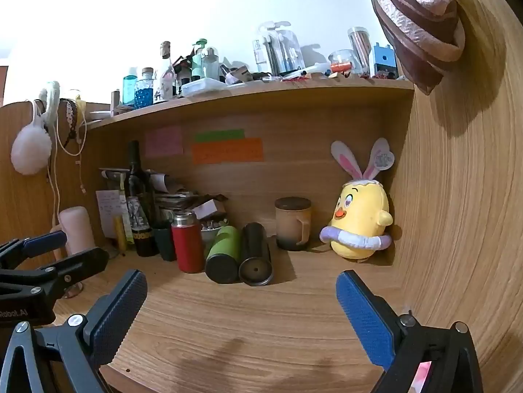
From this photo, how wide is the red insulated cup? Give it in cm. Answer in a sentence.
My estimate is 5.9 centimetres.
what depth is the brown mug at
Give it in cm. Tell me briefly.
Maybe 50.3 centimetres.
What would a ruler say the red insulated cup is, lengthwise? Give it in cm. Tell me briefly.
Probably 13.1 centimetres.
